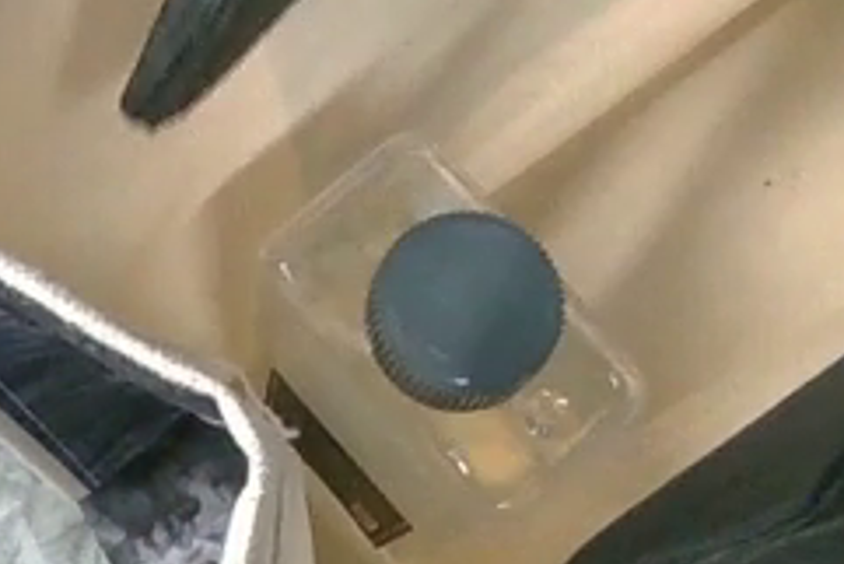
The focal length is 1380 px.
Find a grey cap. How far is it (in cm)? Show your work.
Location: (467, 292)
Endpoints: (391, 380), (532, 239)
Size in pixels = √((532 − 391)² + (380 − 239)²) = 199 px
Real size ≈ 3.6 cm
Distance = focal length × real size ÷ size in pixels = 1380 × 3.6 ÷ 199 = 25.0 cm
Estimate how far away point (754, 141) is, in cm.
43.8
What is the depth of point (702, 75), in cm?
44.0
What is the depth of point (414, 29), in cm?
31.4
